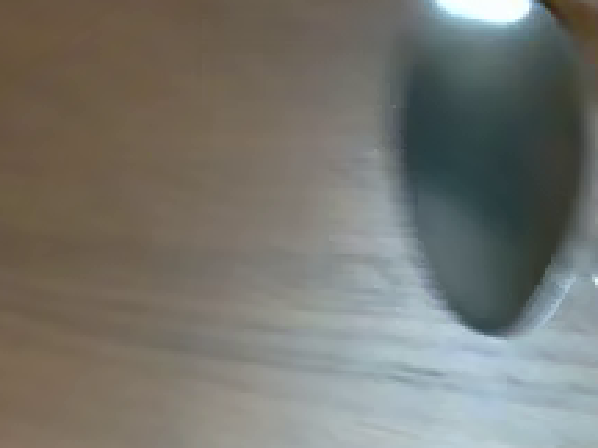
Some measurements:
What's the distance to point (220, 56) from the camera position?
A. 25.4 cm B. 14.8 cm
B. 14.8 cm
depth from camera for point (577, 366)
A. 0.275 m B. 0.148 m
B. 0.148 m
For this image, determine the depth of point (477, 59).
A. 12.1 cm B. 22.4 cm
A. 12.1 cm
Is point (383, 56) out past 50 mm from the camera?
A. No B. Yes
B. Yes
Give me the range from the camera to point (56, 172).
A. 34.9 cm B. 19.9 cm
B. 19.9 cm
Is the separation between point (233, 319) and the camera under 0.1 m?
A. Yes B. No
B. No
